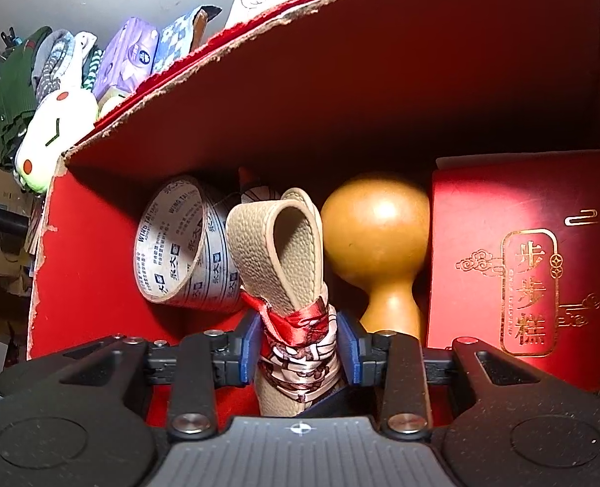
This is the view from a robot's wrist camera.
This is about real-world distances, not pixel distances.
Question: What's the distance between the spot at pixel (592, 338) and the spot at pixel (23, 33)?
Answer: The distance of the spot at pixel (592, 338) from the spot at pixel (23, 33) is about 102 centimeters.

Question: Tell me how far into the scene the spot at pixel (335, 343) sits, measured from the camera.
Answer: Seen from the camera, the spot at pixel (335, 343) lies at a depth of 13 centimeters.

Question: From the camera's point of view, which is nearer: the spot at pixel (387, 473) or the spot at pixel (285, 61)?
Answer: Of the spot at pixel (285, 61) and the spot at pixel (387, 473), the one nearer the lens is the spot at pixel (387, 473).

Question: closer one? the spot at pixel (23, 33) / the spot at pixel (395, 305)
Answer: Comparing the spot at pixel (23, 33) and the spot at pixel (395, 305), the smaller distance from the camera belongs to the spot at pixel (395, 305).

Question: Depth check: which is nearer the camera, the spot at pixel (249, 180) or the spot at pixel (592, 338)?
Answer: Comparing how far the spot at pixel (249, 180) and the spot at pixel (592, 338) are from the camera, the nearer is the spot at pixel (592, 338).

